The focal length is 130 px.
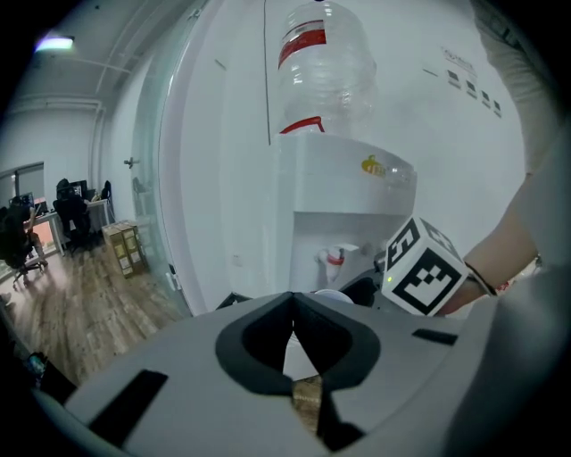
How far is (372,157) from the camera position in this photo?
0.17 meters

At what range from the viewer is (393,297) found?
9.7cm

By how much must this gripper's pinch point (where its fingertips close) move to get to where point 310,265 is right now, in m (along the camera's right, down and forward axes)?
(0.036, 0.016, 0.128)

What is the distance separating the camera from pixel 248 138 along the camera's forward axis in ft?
1.65

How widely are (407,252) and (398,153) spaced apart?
516 millimetres

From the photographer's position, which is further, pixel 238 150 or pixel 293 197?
pixel 238 150

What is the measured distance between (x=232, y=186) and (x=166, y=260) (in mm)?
441

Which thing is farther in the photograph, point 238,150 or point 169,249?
point 238,150

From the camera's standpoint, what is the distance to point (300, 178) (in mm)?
156

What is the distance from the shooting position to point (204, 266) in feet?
1.93

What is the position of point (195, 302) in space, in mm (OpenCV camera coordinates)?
(-463, 379, 556)

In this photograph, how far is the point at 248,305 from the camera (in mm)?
81

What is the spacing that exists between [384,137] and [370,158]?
400mm

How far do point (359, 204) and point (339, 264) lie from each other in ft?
0.30

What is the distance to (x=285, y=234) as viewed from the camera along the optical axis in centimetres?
17.7

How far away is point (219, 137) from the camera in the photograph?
1.705ft

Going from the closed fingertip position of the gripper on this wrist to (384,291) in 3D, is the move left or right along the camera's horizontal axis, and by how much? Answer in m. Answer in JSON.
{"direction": "right", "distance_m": 0.083}

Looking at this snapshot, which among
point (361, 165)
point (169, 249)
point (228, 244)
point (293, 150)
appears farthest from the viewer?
point (228, 244)

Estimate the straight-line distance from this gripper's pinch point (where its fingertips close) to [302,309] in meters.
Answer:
0.02

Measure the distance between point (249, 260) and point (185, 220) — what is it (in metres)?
0.37

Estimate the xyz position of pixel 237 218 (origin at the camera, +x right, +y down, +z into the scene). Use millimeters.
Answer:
(-239, -46, 631)

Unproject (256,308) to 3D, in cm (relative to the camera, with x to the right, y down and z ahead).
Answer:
(-2.0, 5.2, 7.8)

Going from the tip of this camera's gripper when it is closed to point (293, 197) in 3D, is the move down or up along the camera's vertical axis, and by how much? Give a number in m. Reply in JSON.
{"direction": "up", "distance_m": 0.090}

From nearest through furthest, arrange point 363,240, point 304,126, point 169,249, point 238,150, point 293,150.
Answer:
1. point 293,150
2. point 304,126
3. point 363,240
4. point 169,249
5. point 238,150

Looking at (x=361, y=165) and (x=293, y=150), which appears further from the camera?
(x=361, y=165)

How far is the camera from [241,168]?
1.804ft

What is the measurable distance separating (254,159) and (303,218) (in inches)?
17.76
